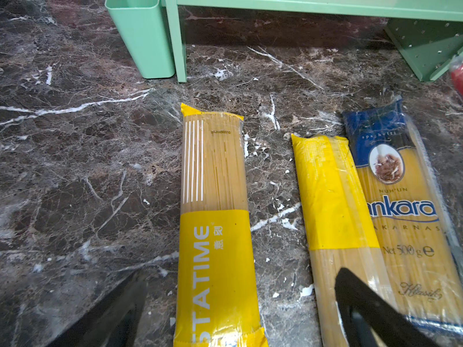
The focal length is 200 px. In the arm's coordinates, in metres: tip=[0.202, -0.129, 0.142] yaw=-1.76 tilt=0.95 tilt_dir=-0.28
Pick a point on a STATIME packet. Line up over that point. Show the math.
STATIME packet: pixel (213, 180)
Where the gripper would land: (222, 278)
Error right in the image ≈ -0.013 m
Error up in the image ≈ 0.096 m
Image right, in the arm's axes = (cos(yaw), sin(yaw)) = (cos(-1.76), sin(-1.76)) = (-0.188, -0.982)
Image up, in the arm's axes = (-sin(yaw), cos(yaw)) = (0.982, -0.188)
Move = error right · image right + error up · image up = -0.013 · (-0.188, -0.982) + 0.096 · (0.982, -0.188) = (0.097, -0.005) m
Goal = tip + move = (0.202, -0.129) + (0.097, -0.005) = (0.299, -0.134) m
Length of the move = √(0.097² + (-0.005)²) = 0.097 m
Already lined up (within 0.02 m)? 0.097 ≥ 0.02, so no
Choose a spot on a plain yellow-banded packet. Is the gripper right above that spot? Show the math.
Plain yellow-banded packet: pixel (331, 195)
Where the gripper would land: (222, 278)
Error right in the image ≈ 0.132 m
Error up in the image ≈ 0.083 m
Image right, in the arm's axes = (cos(yaw), sin(yaw)) = (cos(-1.76), sin(-1.76)) = (-0.188, -0.982)
Image up, in the arm's axes = (-sin(yaw), cos(yaw)) = (0.982, -0.188)
Move = error right · image right + error up · image up = 0.132 · (-0.188, -0.982) + 0.083 · (0.982, -0.188) = (0.057, -0.145) m
Goal = tip + move = (0.202, -0.129) + (0.057, -0.145) = (0.259, -0.274) m
Length of the move = √(0.057² + (-0.145)²) = 0.156 m
Lined up (within 0.02 m)? 0.156 ≥ 0.02, so no
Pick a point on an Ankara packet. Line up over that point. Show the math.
Ankara packet: pixel (403, 210)
Where the gripper would land: (222, 278)
Error right in the image ≈ 0.210 m
Error up in the image ≈ 0.065 m
Image right, in the arm's axes = (cos(yaw), sin(yaw)) = (cos(-1.76), sin(-1.76)) = (-0.188, -0.982)
Image up, in the arm's axes = (-sin(yaw), cos(yaw)) = (0.982, -0.188)
Move = error right · image right + error up · image up = 0.210 · (-0.188, -0.982) + 0.065 · (0.982, -0.188) = (0.024, -0.218) m
Goal = tip + move = (0.202, -0.129) + (0.024, -0.218) = (0.226, -0.347) m
Length of the move = √(0.024² + (-0.218)²) = 0.219 m
Already lined up (within 0.02 m)? 0.219 ≥ 0.02, so no
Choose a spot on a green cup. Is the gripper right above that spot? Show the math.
Green cup: pixel (141, 39)
Where the gripper would land: (222, 278)
Error right in the image ≈ -0.118 m
Error up in the image ≈ 0.261 m
Image right, in the arm's axes = (cos(yaw), sin(yaw)) = (cos(-1.76), sin(-1.76)) = (-0.188, -0.982)
Image up, in the arm's axes = (-sin(yaw), cos(yaw)) = (0.982, -0.188)
Move = error right · image right + error up · image up = -0.118 · (-0.188, -0.982) + 0.261 · (0.982, -0.188) = (0.278, 0.067) m
Goal = tip + move = (0.202, -0.129) + (0.278, 0.067) = (0.480, -0.062) m
Length of the move = √(0.278² + 0.067²) = 0.286 m
Lined up (within 0.02 m)? 0.286 ≥ 0.02, so no
